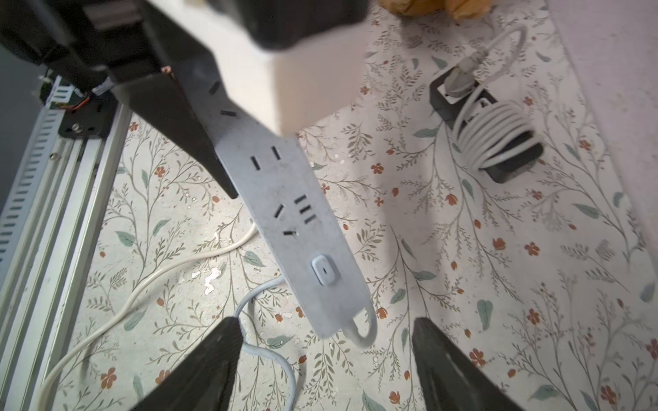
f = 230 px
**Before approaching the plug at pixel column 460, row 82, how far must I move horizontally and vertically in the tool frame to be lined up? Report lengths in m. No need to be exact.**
Move 0.17m to the right and 0.08m up.

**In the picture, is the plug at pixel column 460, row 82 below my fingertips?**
No.

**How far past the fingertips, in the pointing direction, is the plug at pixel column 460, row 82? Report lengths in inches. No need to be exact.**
Around 11in forward.

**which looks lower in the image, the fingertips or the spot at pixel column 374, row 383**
In the image, the spot at pixel column 374, row 383 appears lower than the fingertips.

